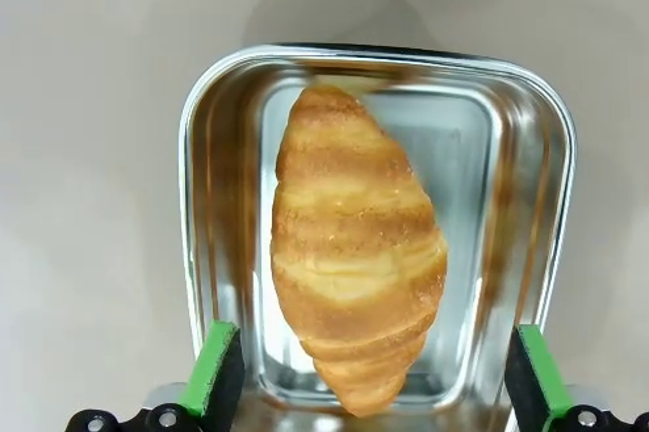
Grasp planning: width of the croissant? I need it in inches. 2.6
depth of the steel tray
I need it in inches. 6.1
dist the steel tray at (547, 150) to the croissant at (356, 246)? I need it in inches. 2.9
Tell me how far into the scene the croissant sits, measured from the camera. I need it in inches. 6.3
